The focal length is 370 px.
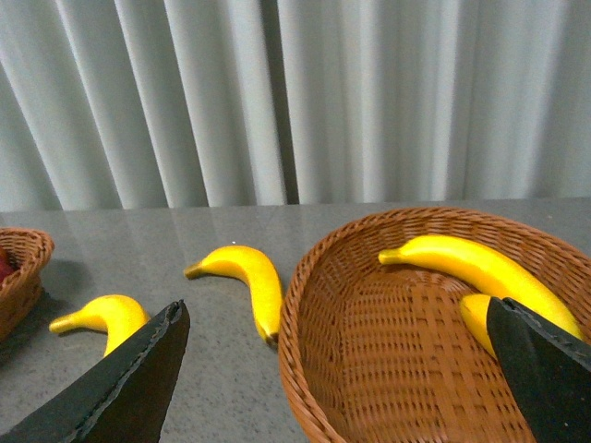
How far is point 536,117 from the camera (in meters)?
0.551

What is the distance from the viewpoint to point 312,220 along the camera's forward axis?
59.3 centimetres

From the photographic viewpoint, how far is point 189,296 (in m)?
0.432

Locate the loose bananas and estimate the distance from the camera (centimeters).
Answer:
[245,276], 41.3 centimeters

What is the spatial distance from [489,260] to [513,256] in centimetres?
4.3

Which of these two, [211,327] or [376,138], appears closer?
[211,327]

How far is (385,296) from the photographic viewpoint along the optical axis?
37.4cm

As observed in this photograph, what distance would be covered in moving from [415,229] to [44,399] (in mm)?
397

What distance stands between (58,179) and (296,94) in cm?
50.3

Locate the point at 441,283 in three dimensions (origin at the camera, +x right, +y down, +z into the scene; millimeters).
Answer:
(152, 61, 384)

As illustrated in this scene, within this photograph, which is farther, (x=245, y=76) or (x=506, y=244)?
(x=245, y=76)

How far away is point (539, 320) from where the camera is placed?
0.280 ft

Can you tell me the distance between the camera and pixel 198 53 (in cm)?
57.5

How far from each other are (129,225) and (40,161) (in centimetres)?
26.9

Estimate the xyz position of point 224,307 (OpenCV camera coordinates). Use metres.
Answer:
(-0.079, 0.090, 0.406)

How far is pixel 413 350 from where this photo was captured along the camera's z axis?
31.1 cm

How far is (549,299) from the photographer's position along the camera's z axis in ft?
0.972

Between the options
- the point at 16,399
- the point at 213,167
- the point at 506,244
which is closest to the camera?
the point at 16,399
